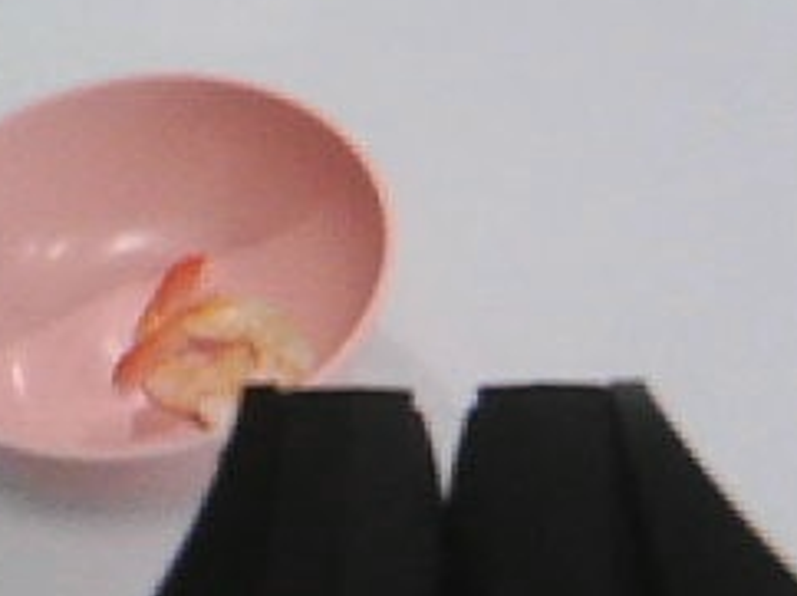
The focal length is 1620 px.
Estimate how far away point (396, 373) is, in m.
0.466
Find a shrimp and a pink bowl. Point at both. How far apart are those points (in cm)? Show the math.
Shrimp: at (209, 344), depth ≈ 44.8 cm
Pink bowl: at (34, 245), depth ≈ 46.5 cm
Gap across the image ≈ 5.8 cm
Depth gap = 46.5 - 44.8 = 1.7 cm
Straight-line distance = sqrt(gap across the image^2 + depth gap^2) = sqrt(5.8^2 + 1.7^2) = 6.0 cm
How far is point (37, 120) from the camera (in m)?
0.464
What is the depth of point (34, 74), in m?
0.558
